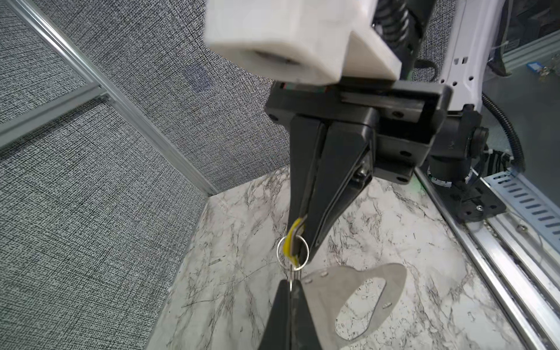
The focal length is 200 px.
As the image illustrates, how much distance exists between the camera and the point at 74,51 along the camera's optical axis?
53.6cm

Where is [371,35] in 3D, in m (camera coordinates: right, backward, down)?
(0.027, -0.065, -0.045)

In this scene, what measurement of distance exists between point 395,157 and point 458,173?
33.6 centimetres

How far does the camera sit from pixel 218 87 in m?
0.601

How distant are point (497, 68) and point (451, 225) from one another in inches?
18.36

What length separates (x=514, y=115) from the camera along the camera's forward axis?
425 mm

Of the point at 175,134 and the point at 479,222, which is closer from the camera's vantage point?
the point at 479,222

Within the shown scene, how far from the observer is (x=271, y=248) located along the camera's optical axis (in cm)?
49.4

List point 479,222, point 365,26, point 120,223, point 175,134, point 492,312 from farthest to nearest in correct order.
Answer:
point 175,134
point 120,223
point 479,222
point 492,312
point 365,26

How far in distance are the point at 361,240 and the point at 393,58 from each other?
0.371 m

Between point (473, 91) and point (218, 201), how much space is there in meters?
0.749

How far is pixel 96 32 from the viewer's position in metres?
0.517

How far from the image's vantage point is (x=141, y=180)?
2.085ft

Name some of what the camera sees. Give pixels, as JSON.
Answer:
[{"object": "small wire ring", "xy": [278, 259]}]

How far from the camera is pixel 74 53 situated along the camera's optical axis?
21.13 inches

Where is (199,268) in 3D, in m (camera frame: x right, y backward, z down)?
(-0.258, -0.568, 0.242)

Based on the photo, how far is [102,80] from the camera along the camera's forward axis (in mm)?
581

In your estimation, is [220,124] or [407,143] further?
[220,124]
